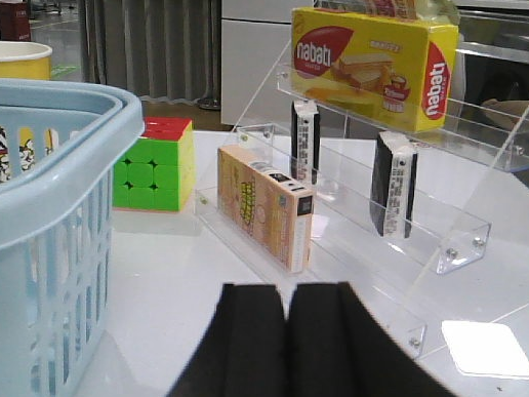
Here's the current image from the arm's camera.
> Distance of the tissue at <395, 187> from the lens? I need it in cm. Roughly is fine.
approximately 40 cm
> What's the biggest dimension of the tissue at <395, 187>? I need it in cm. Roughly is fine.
approximately 8 cm
